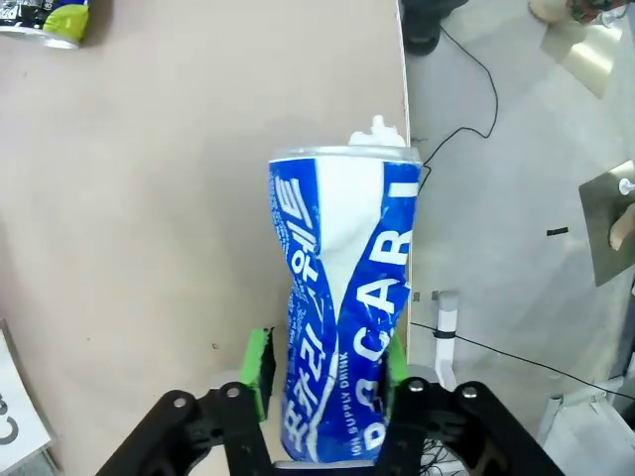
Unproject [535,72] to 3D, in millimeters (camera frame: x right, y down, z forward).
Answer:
(681, -542, 886)

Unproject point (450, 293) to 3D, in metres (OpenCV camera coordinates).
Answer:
(0.422, 0.150, 1.081)

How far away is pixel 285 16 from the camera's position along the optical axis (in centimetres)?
13.4

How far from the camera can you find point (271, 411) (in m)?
0.18

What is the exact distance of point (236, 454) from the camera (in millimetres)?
78

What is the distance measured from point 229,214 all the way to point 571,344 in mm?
1415

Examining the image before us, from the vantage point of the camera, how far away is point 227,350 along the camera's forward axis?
0.18 meters

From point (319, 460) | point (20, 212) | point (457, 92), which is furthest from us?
point (457, 92)

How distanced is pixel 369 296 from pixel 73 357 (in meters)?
0.21

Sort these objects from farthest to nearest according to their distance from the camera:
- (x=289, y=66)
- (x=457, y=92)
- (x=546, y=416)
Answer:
(x=546, y=416), (x=457, y=92), (x=289, y=66)

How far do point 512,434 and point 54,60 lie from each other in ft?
0.87

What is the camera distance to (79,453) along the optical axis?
223 millimetres

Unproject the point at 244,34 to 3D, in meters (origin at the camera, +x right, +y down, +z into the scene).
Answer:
(-0.032, -0.093, 0.137)

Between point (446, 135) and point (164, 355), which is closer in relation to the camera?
point (164, 355)

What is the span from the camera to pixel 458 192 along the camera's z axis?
1007 millimetres

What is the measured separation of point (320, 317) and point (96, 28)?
184mm

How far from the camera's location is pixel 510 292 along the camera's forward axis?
1061 mm

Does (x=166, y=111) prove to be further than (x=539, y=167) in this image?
No

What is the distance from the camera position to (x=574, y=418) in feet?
3.53

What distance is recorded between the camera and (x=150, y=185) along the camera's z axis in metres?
0.16

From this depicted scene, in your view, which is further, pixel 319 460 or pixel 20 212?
pixel 20 212

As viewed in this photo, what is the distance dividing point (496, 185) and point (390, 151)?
105.0cm

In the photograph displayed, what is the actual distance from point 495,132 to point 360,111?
100.1 centimetres
